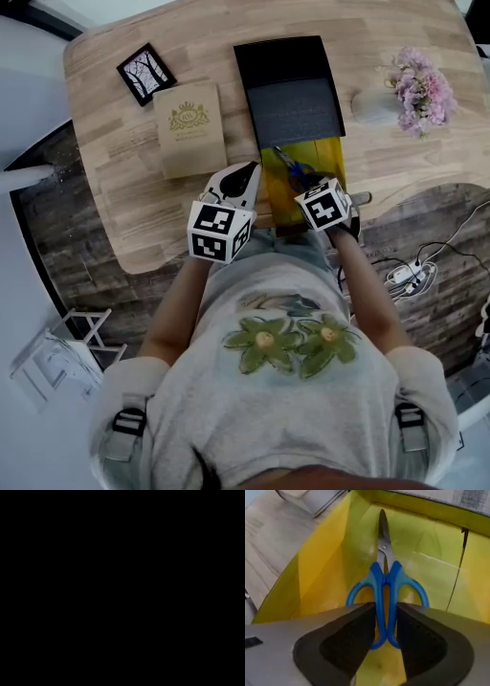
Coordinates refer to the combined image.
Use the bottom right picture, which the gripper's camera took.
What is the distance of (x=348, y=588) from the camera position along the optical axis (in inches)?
5.78

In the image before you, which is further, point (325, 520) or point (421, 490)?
point (325, 520)

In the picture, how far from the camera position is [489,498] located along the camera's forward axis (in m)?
0.06

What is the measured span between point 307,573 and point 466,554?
173mm

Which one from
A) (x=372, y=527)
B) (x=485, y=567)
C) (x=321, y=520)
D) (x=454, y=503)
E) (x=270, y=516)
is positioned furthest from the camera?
(x=270, y=516)

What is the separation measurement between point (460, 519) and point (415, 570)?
0.08m

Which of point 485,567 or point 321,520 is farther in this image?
point 321,520

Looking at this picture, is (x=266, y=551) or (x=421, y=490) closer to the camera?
(x=421, y=490)

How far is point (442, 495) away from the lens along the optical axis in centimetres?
7.7

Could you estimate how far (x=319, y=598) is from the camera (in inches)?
6.06

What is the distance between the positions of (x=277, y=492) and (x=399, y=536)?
0.969 ft

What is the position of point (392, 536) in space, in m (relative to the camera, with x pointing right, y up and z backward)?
(0.029, 0.059, -0.143)

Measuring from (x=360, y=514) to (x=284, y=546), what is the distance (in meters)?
0.14

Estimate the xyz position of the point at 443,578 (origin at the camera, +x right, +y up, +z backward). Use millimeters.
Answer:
(74, 6, -119)

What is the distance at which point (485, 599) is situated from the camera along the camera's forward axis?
0.338 feet

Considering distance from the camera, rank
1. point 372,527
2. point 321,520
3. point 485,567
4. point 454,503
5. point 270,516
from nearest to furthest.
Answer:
point 454,503 < point 485,567 < point 372,527 < point 321,520 < point 270,516

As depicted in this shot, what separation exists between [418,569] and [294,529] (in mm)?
210

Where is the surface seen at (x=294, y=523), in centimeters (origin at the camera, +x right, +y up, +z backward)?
(-13.7, 10.6, -20.7)

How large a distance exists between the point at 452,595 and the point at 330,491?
231 mm

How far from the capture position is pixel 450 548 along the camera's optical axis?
0.12m

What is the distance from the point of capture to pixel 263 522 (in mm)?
243

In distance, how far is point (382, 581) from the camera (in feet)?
0.42

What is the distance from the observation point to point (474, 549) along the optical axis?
0.364 feet
